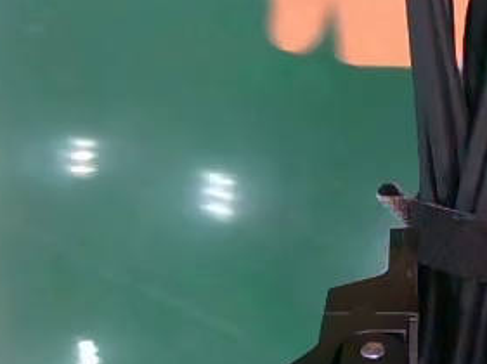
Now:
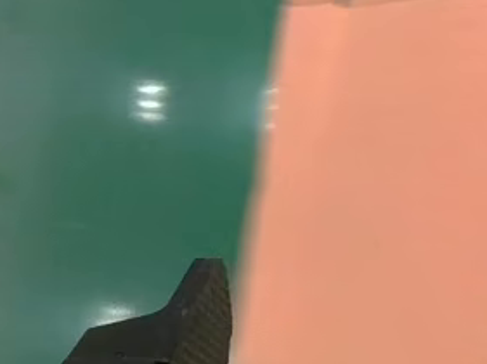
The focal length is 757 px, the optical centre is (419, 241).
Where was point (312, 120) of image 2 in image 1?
out of view
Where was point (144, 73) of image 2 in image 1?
out of view
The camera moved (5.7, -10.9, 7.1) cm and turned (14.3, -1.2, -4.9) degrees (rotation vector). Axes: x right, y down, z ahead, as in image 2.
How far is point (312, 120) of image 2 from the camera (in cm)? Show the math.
Match in image 1: out of view, so can't triangulate
Depth by eye ≈ 50.2 cm
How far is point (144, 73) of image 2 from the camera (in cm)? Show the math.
Match in image 1: out of view, so can't triangulate
Depth by eye ≈ 63.9 cm
